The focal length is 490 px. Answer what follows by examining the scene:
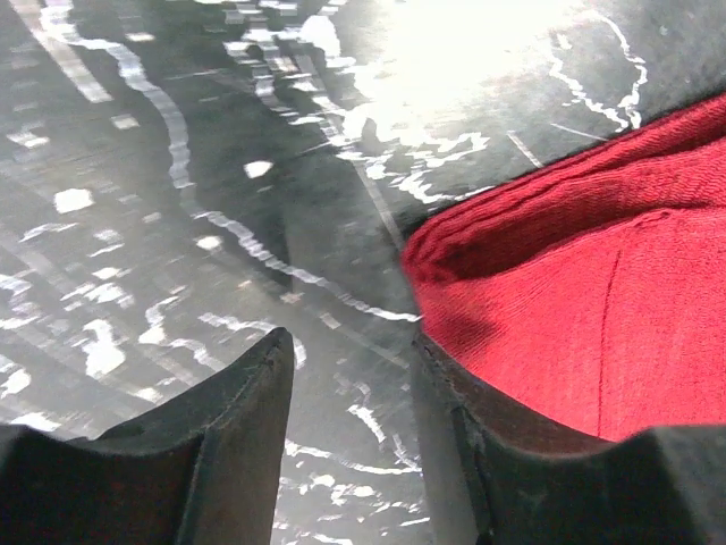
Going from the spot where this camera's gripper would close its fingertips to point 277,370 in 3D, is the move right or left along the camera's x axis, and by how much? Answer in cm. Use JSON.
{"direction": "left", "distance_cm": 1.8}

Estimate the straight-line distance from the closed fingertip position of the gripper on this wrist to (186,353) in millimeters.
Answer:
56

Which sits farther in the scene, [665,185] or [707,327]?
[707,327]

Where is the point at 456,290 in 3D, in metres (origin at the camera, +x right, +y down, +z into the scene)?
(0.027, 0.005, 0.143)

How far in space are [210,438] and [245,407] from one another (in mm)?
20

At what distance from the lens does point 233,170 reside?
129 millimetres

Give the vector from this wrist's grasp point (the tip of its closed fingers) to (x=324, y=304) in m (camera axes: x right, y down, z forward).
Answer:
(-0.008, -0.009, 0.011)

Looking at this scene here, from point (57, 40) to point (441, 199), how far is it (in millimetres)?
103

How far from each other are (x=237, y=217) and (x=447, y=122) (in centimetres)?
6.3

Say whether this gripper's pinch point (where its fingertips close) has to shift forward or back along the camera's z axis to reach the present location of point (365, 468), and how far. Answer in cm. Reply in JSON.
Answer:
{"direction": "forward", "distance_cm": 6.7}

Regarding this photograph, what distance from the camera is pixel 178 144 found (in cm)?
12.3

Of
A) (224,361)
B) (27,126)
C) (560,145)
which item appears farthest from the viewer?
(224,361)

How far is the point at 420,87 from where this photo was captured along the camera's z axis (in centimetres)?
12.6

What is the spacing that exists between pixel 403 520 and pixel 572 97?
21.1 cm

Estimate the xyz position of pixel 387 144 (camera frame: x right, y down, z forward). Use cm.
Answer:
(0.7, -3.4, 13.3)

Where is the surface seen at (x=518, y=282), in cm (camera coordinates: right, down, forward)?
(4.6, 0.3, 14.5)

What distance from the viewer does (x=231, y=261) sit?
0.145 metres

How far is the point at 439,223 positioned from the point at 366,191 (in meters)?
0.024

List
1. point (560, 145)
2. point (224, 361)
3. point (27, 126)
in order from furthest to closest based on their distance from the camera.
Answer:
point (224, 361)
point (560, 145)
point (27, 126)

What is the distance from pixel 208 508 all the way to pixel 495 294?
101mm

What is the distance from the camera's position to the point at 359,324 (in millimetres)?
167

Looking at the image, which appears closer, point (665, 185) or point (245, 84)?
point (245, 84)

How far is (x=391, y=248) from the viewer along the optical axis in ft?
0.499

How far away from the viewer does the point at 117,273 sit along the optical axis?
14.0 cm

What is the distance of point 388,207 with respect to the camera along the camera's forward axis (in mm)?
144

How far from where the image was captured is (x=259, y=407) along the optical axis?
10.4 centimetres

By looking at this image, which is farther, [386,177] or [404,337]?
[404,337]
